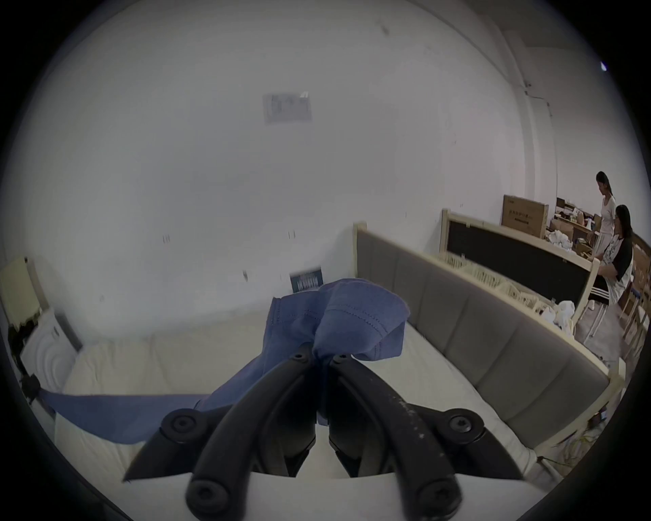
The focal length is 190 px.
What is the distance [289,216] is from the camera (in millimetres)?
905

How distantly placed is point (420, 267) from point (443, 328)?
21.0 centimetres

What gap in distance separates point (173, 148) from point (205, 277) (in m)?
0.644

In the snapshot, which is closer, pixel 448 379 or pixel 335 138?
pixel 448 379

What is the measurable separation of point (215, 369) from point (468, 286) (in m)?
0.876

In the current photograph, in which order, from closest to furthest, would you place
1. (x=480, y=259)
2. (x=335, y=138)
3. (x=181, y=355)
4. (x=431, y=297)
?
(x=431, y=297) < (x=181, y=355) < (x=335, y=138) < (x=480, y=259)

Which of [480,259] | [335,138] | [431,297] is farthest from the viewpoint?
[480,259]

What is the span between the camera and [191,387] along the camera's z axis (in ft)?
1.576

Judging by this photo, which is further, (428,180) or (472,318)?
(428,180)

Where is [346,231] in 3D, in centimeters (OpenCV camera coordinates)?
(11.3, -16.3, 104.8)

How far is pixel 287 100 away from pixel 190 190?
619 millimetres

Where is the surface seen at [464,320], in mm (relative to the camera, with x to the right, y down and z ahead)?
(376, 160, 418)

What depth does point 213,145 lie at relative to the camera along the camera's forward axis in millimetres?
654

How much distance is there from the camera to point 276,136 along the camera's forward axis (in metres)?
0.751

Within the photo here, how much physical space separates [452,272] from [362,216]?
0.666m

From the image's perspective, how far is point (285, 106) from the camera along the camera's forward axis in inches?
27.80

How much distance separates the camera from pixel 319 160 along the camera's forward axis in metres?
0.863

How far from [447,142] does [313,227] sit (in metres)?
1.261

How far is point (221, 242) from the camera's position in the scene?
32.25 inches

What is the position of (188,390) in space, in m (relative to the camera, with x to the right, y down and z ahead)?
(-0.493, 0.464, 0.468)

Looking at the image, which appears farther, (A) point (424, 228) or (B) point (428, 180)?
(A) point (424, 228)

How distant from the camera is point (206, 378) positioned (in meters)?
0.530

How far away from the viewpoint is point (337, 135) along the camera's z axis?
849 mm
